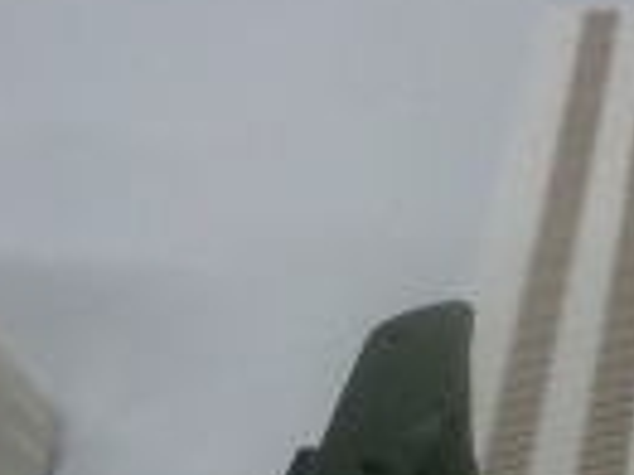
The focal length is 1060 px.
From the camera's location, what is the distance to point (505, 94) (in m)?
0.322

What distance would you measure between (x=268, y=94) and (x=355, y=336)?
0.108m

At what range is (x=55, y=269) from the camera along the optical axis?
337mm

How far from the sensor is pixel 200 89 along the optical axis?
0.371 m

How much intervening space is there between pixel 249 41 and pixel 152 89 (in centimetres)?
3.6

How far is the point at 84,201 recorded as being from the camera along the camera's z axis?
352 millimetres

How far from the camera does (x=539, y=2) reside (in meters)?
0.345

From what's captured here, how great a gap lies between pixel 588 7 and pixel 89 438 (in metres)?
0.199

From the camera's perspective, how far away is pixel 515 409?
250 millimetres

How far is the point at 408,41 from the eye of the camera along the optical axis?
1.156ft

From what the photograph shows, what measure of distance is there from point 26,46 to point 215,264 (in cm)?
15.0

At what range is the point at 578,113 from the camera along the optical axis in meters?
0.307

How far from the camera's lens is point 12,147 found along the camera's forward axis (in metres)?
0.383

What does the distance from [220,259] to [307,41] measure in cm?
9.3

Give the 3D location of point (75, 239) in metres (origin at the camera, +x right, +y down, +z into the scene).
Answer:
(-0.071, 0.002, 0.343)

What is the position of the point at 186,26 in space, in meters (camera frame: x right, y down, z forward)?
(-0.043, -0.074, 0.398)

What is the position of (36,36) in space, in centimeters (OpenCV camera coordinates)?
(-9.9, -7.3, 42.3)
